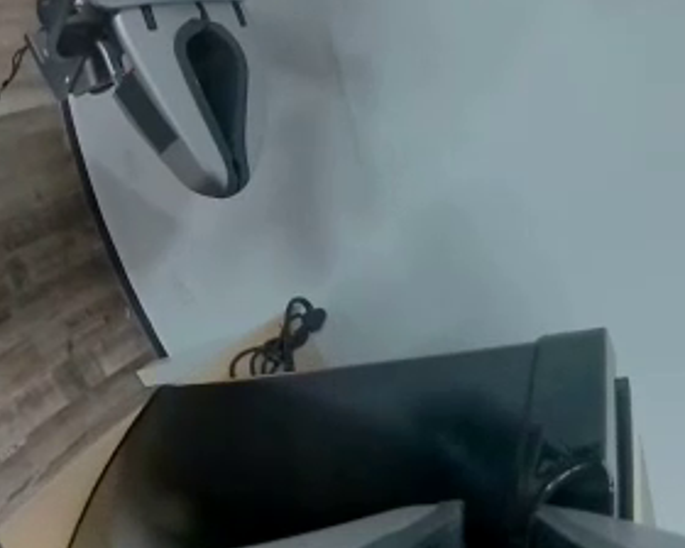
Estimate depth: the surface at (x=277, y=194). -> about 61.1 cm
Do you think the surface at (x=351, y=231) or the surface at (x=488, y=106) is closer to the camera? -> the surface at (x=488, y=106)
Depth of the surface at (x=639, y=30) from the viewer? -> about 24.5 cm
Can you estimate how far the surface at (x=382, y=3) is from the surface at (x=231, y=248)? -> about 48.5 cm
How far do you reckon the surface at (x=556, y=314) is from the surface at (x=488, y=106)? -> about 25.6 cm
